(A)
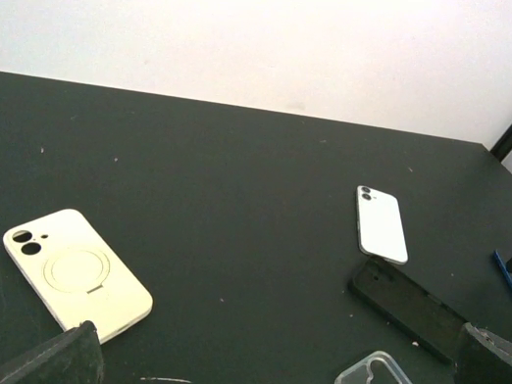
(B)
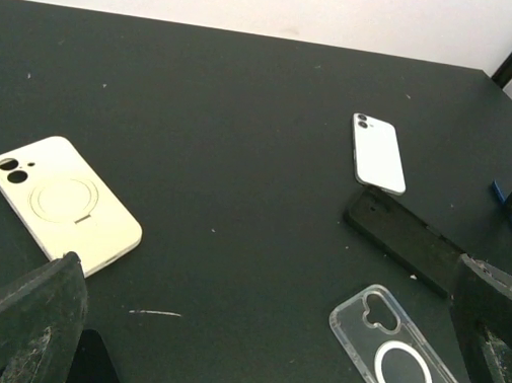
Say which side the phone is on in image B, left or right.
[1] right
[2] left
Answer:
[2] left
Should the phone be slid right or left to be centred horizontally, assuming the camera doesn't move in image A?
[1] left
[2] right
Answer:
[2] right
